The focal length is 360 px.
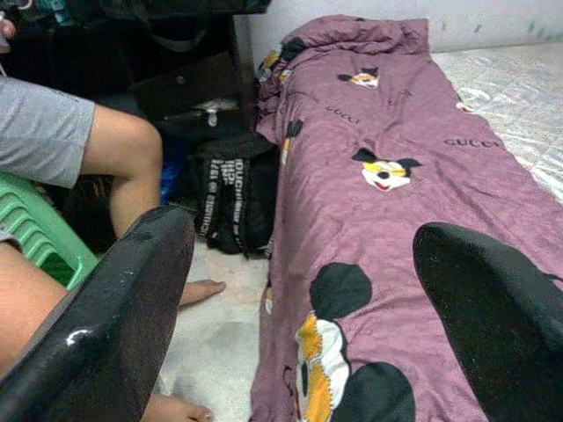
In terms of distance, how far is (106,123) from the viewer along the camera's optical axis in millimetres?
728

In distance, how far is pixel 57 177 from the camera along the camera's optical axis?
691 millimetres

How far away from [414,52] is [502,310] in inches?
51.15

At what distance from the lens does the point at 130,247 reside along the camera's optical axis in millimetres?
73

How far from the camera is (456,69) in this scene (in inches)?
45.79

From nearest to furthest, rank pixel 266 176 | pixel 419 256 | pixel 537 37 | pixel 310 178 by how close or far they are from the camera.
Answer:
pixel 419 256
pixel 310 178
pixel 266 176
pixel 537 37

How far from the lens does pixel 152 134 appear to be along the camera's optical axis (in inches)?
31.45

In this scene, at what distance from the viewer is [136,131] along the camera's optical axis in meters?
0.768

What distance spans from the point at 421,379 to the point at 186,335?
71.5 centimetres

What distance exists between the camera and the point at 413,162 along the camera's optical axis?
28.79 inches

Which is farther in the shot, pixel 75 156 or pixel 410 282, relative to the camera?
pixel 75 156

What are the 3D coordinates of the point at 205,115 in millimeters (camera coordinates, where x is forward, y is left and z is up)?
(1057, 229, 278)

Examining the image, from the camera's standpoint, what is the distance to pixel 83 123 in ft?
2.284

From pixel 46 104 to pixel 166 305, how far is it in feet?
2.439

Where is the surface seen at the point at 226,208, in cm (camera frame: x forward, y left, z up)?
(108.5, 17.1, 0.3)

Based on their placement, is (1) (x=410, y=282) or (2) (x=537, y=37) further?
(2) (x=537, y=37)

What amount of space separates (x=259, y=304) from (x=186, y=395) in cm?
28.7

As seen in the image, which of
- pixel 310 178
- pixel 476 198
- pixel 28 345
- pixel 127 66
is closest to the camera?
pixel 28 345

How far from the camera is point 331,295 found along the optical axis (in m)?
0.513

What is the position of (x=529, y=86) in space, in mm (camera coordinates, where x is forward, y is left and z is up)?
(1018, -704, 352)

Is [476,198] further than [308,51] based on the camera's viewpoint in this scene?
No

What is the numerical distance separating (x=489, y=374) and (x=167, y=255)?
2.81 inches

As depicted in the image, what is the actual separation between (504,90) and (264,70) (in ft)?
2.504
